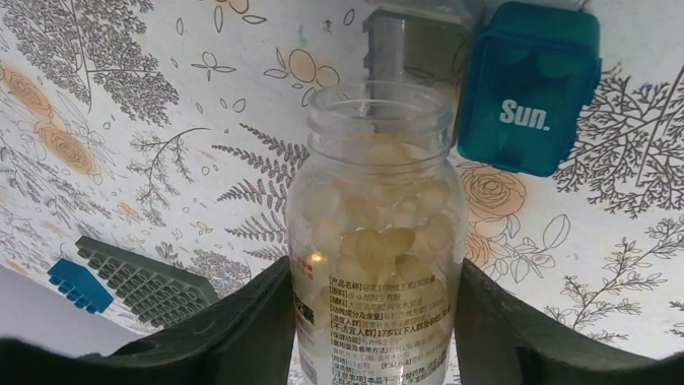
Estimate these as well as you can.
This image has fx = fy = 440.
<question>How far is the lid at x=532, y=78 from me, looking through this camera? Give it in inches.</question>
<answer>4.0in</answer>
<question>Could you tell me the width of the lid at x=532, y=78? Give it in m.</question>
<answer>0.029m</answer>
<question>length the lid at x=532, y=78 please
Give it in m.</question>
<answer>0.042m</answer>
